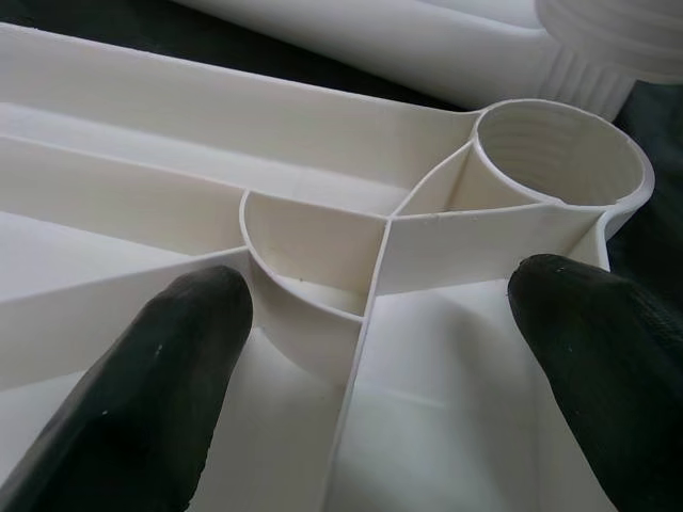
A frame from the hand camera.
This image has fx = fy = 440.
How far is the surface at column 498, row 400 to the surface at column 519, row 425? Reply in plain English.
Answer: My estimate is 0.007 meters.
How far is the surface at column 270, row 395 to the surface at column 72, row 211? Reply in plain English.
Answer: My estimate is 0.091 meters.
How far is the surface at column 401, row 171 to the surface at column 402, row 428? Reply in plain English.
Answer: My estimate is 0.087 meters.
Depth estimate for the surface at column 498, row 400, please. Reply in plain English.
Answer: Around 0.110 meters.
